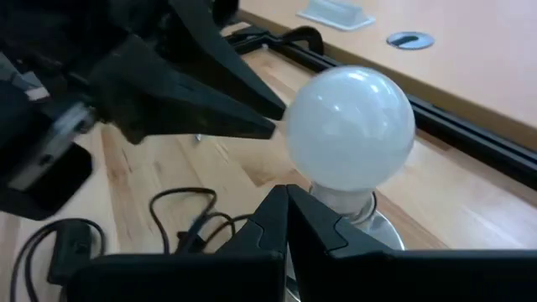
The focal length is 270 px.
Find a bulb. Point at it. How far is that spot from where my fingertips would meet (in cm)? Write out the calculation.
Where the fingertips would meet: at (293, 196), depth ≈ 10.9 cm
Bulb: at (349, 116), depth ≈ 10.9 cm
Forward = object depth - fingertip depth = 10.9 - 10.9 = 0.0 cm
Right of the fingertips ≈ 2.2 cm
Down from the fingertips ≈ -3.2 cm
Straight-line distance = √(forward² + right² + down²) = √(0.0² + 2.2² + (-3.2)²) = 3.9 cm
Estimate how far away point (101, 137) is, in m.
0.388
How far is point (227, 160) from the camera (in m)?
0.316
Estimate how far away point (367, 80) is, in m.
0.114
